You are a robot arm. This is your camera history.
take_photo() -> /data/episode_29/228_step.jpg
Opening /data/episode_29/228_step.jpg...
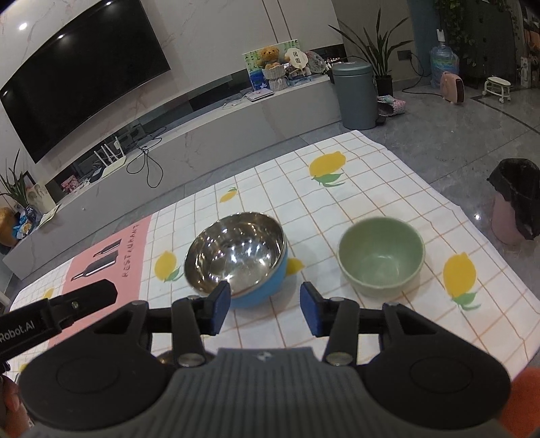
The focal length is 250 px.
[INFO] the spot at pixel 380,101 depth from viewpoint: 4 feet.
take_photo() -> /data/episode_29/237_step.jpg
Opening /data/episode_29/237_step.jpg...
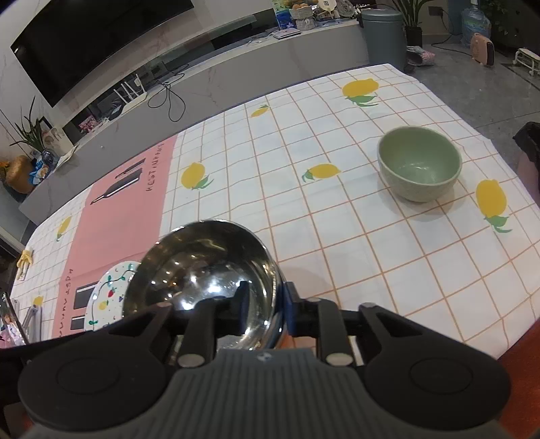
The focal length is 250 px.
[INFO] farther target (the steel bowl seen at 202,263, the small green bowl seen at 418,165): The small green bowl.
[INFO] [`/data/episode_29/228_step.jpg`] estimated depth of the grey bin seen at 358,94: 4 feet.
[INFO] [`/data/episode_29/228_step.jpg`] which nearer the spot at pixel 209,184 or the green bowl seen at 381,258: The green bowl seen at 381,258.
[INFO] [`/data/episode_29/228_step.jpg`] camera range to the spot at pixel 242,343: 1 foot.
